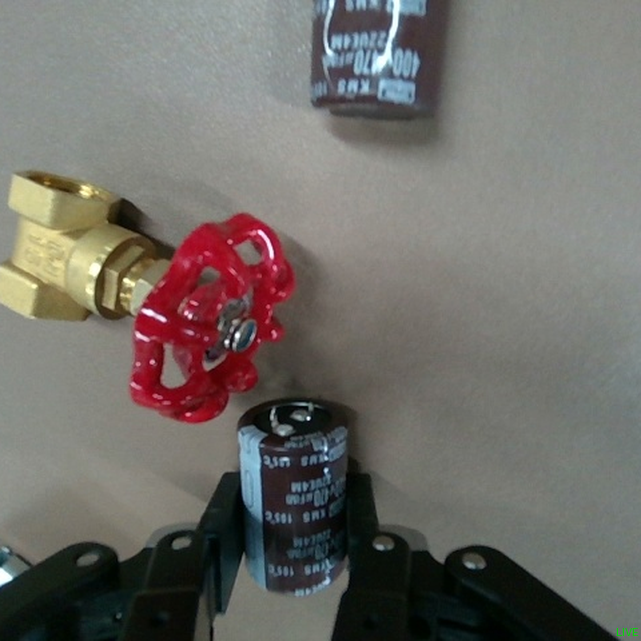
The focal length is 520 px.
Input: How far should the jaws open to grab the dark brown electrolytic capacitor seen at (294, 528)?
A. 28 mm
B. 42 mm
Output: A
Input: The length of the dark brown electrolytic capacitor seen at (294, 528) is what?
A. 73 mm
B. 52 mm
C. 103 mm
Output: B
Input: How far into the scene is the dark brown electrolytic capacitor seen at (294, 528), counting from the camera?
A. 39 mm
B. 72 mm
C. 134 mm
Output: C
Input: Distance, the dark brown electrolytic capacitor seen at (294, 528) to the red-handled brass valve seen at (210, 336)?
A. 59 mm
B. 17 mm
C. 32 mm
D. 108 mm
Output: A
